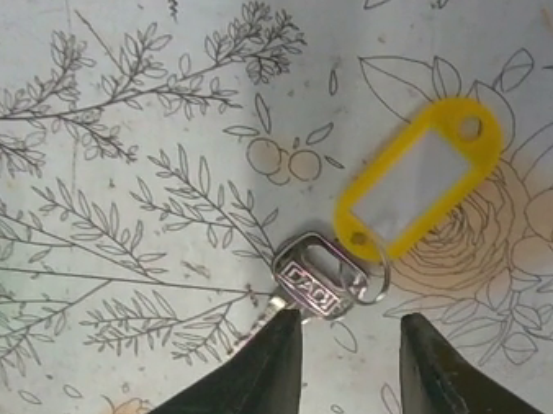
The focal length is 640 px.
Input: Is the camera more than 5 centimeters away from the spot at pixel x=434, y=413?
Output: yes
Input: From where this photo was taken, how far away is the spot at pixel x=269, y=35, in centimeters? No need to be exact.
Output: about 15 centimeters
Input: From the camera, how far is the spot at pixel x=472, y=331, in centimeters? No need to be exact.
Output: about 17 centimeters
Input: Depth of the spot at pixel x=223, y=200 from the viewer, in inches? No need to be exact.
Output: about 7 inches
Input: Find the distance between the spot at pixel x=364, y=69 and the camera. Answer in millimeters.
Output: about 151 millimeters
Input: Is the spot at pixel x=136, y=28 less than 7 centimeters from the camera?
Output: no
